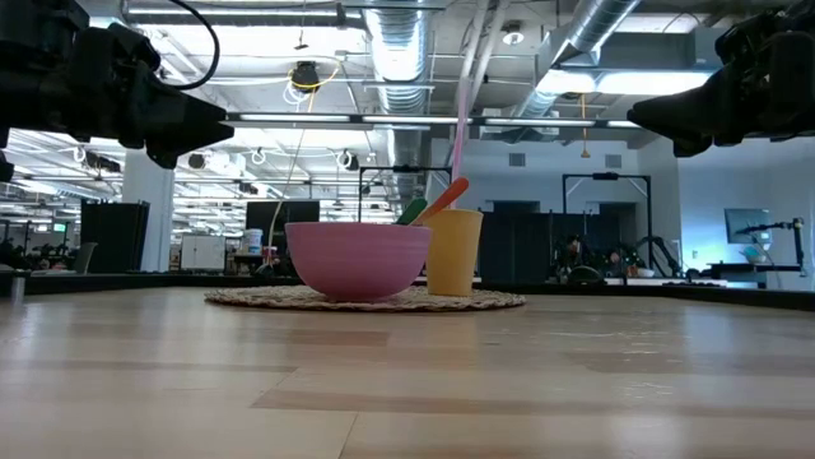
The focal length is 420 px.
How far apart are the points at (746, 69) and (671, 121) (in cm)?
8.7
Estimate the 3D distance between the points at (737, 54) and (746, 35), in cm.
2.5
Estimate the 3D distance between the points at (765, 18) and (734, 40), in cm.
3.2
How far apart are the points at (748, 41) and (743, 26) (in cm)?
1.5
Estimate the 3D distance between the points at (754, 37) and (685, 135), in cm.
9.5
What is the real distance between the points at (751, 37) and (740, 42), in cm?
1.5
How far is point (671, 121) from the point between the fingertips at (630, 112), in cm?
3.9
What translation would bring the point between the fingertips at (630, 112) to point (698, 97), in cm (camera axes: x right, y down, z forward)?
4.4, -0.5, -3.4
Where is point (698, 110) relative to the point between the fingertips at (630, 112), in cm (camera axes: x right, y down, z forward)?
4.4, 0.7, -3.3
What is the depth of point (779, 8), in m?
0.362
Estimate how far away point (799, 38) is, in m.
0.306
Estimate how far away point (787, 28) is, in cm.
35.1
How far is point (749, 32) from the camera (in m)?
0.373
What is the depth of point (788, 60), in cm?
30.7
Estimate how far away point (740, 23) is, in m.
0.376
